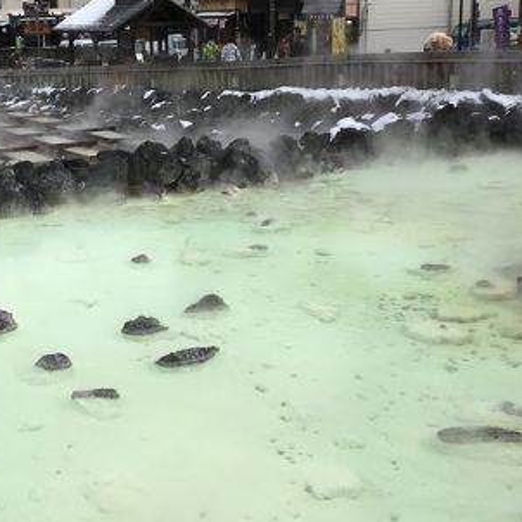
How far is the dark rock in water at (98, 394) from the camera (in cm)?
528.9
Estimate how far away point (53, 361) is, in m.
5.771
